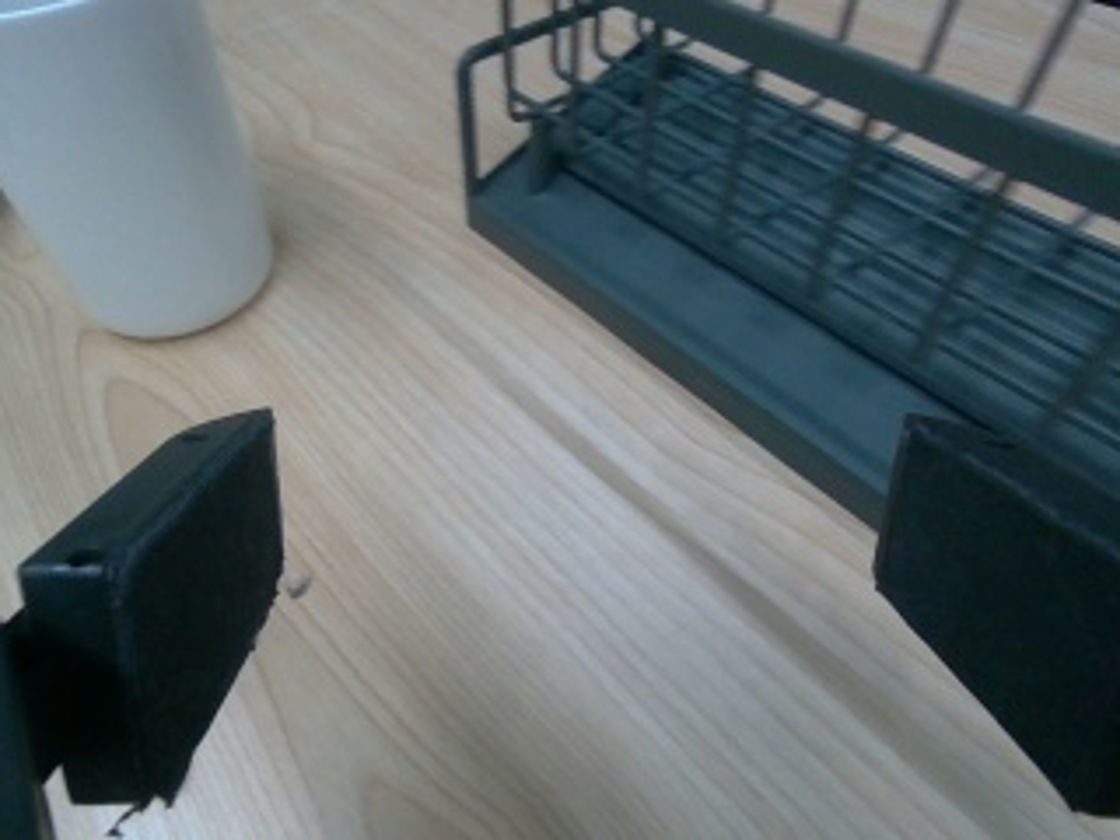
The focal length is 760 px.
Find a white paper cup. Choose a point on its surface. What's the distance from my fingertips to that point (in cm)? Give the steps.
Where the fingertips would meet: at (563, 463), depth ~ 11.2 cm
White paper cup: at (78, 85), depth ~ 17.7 cm
Ahead = object depth - fingertip depth = 17.7 - 11.2 = 6.5 cm
Right of the fingertips ~ -10.8 cm
Down from the fingertips ~ -8.5 cm
Distance = sqrt(ahead**2 + right**2 + down**2) = sqrt(6.5**2 + (-10.8)**2 + (-8.5)**2) = 15.2 cm
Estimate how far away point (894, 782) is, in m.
0.153
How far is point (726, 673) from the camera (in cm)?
16.8
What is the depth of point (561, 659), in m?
0.171
